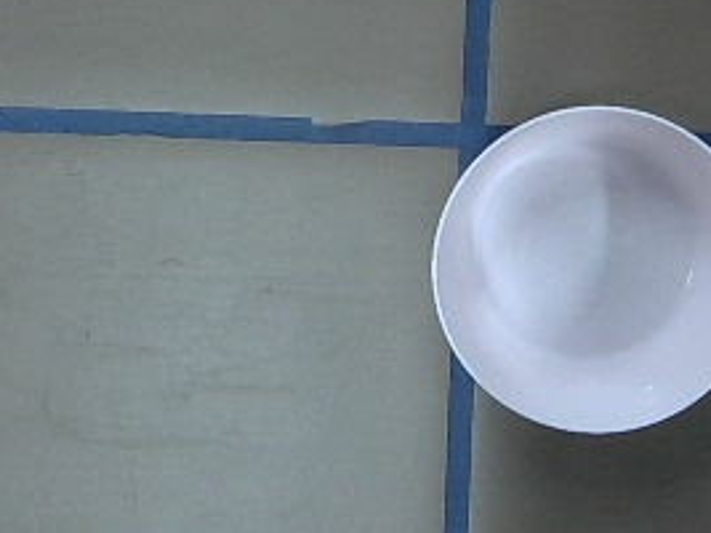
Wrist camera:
1. Estimate, in the real 3D scene, the distance from point <147, 115> to point <477, 113>. Report lengths in m. Digits only.
0.132
2. Compute the norm of the vector from point <163, 139> to point <334, 526>. Report lengths in m. Digits only.
0.172
3. How far off is point <584, 379> from whoever took this picture? Report lengths in m. Digits only.
0.489
4. What is the true 3D distance from point <121, 270> to point <539, 9>? Report lengths in m. Digits only.
0.198
5. How far does point <121, 270> lie from the point of view of this shot? Report lengths in m. Digits only.
0.509
